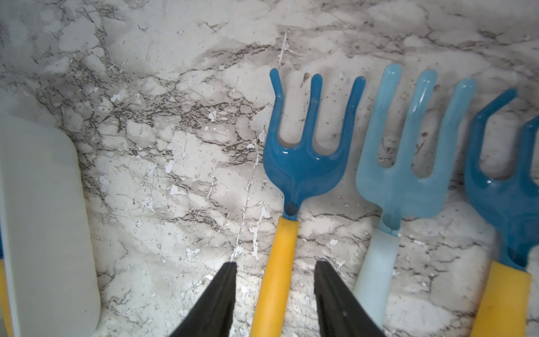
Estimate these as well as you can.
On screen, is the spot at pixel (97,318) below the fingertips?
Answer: yes
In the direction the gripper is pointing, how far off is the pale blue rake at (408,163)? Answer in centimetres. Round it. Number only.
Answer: 7
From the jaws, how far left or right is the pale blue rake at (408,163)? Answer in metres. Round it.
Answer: right by 0.11
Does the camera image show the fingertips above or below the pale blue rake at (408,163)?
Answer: below
